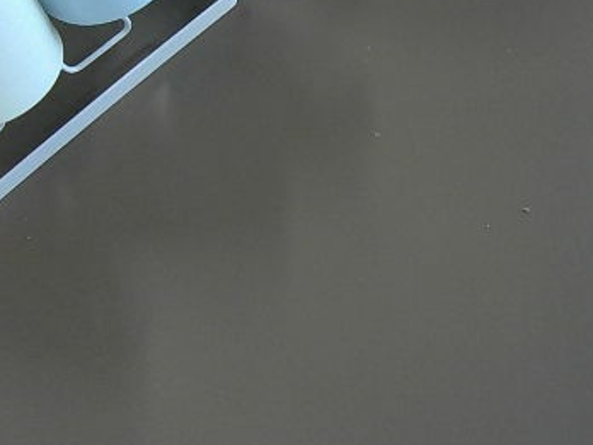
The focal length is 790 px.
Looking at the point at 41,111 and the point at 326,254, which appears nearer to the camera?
the point at 326,254

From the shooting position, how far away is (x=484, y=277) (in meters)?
0.405

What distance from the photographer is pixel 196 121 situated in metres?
0.449

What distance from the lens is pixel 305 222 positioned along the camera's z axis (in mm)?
426

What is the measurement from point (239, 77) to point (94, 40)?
8.7 centimetres

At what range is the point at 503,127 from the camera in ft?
1.380

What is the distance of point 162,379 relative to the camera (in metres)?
0.420

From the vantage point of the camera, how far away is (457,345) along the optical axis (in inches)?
15.76

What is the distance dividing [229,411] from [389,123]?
0.171 meters

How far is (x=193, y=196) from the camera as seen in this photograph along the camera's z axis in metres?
0.439

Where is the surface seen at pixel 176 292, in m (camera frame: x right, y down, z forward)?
(-0.062, 0.036, 0.429)

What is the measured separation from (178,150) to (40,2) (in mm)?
110

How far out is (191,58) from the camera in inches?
18.01

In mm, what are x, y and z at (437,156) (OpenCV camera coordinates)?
(76, -36, 423)

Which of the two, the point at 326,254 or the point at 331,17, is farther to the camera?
the point at 331,17

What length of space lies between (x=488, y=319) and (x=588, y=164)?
100 mm

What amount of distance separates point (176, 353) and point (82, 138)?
13.2 cm

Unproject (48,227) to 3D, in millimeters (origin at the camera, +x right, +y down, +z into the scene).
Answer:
(-132, 2, 448)

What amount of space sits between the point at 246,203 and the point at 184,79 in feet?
0.271

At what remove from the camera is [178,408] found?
16.36 inches
